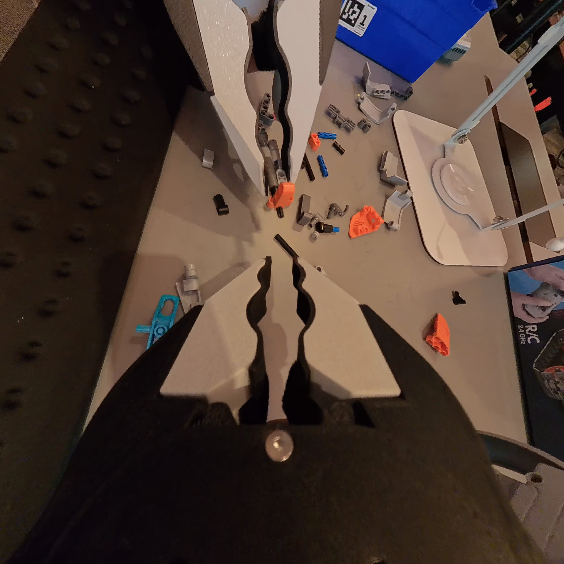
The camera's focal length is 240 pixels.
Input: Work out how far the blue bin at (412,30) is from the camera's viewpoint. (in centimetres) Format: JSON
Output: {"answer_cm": 30.0}
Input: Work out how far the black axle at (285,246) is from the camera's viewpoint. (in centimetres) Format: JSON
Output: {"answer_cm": 20.7}
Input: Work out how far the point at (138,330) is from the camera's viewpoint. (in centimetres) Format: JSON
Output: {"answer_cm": 14.2}
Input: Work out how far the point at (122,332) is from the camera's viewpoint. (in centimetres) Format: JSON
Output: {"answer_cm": 15.1}
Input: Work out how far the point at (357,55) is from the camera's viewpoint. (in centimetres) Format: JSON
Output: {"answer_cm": 32.8}
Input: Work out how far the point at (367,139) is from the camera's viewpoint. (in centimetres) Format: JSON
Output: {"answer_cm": 29.1}
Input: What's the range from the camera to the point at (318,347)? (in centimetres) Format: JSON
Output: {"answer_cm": 7.6}
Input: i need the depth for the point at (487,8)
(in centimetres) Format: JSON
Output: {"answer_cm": 27.7}
